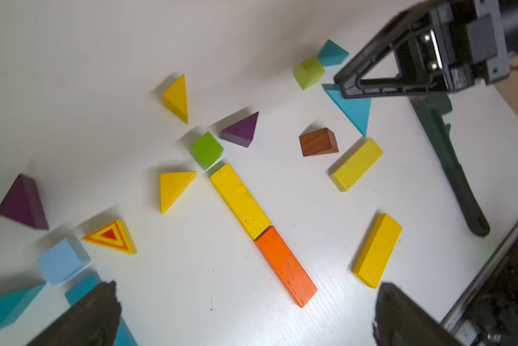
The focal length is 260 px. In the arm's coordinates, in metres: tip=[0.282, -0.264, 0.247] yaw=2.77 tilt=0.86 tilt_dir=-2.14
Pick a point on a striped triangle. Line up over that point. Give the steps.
Striped triangle: at (112, 237)
Where the gripper would land: (203, 267)
Offset right in the image ≈ -0.097 m
Offset up in the image ≈ 0.030 m
Image right, in the arm's axes = (cos(yaw), sin(yaw)) = (cos(2.77), sin(2.77)) = (-0.932, 0.363)
Image up, in the arm's axes = (-sin(yaw), cos(yaw)) = (-0.363, -0.932)
Move = offset right * image right + offset up * image up = -0.097 * (-0.932, 0.363) + 0.030 * (-0.363, -0.932) = (0.080, -0.063) m
New position = tip + move = (0.282, -0.264) + (0.080, -0.063) = (0.362, -0.327) m
Distance to move = sqrt(0.080^2 + (-0.063)^2) = 0.102 m
Lined up before moving (within 0.02 m)? 0.102 >= 0.02, so no
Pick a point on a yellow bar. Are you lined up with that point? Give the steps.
Yellow bar: at (233, 191)
Where the gripper would land: (203, 267)
Offset right in the image ≈ 0.030 m
Offset up in the image ≈ 0.083 m
Image right, in the arm's axes = (cos(yaw), sin(yaw)) = (cos(2.77), sin(2.77)) = (-0.932, 0.363)
Image up, in the arm's axes = (-sin(yaw), cos(yaw)) = (-0.363, -0.932)
Move = offset right * image right + offset up * image up = 0.030 * (-0.932, 0.363) + 0.083 * (-0.363, -0.932) = (-0.058, -0.066) m
New position = tip + move = (0.282, -0.264) + (-0.058, -0.066) = (0.224, -0.330) m
Distance to move = sqrt((-0.058)^2 + (-0.066)^2) = 0.088 m
Lined up (within 0.02 m)? 0.088 >= 0.02, so no
